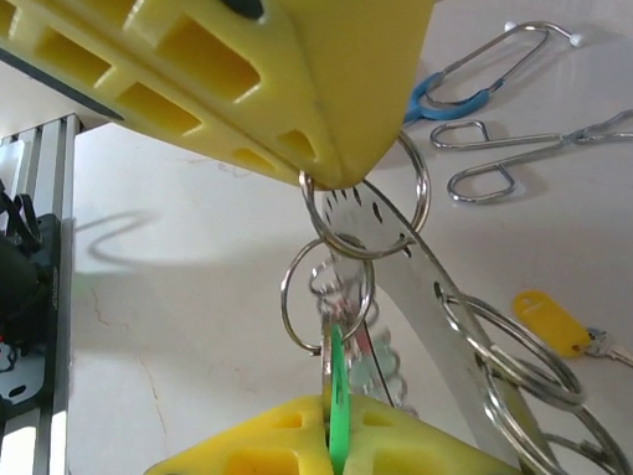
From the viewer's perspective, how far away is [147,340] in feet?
1.042

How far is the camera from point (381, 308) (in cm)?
29.5

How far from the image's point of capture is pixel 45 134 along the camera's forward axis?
57.6 cm

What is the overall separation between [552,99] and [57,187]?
1.524 feet

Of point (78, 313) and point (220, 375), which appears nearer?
point (220, 375)

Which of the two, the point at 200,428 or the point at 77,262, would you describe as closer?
the point at 200,428

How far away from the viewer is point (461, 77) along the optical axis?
1.530 ft

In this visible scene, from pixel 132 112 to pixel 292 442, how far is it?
52 millimetres

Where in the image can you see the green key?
(335, 380)

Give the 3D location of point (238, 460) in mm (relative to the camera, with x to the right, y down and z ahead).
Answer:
(-11, 33, 70)

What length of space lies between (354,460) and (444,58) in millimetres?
500

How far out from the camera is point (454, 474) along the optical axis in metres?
0.064

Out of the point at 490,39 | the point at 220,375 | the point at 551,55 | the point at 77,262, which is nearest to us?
the point at 220,375

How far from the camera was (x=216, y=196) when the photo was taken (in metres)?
0.413

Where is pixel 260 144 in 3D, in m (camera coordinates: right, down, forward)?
(-0.007, -0.012, 0.064)

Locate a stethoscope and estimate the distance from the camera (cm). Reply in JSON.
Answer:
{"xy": [453, 109], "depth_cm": 42.0}

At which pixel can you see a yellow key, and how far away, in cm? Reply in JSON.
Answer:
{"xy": [551, 320], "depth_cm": 25.9}

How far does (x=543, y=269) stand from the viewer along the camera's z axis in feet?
0.949

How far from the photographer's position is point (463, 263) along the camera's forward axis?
306 millimetres

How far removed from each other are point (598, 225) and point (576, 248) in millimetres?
26
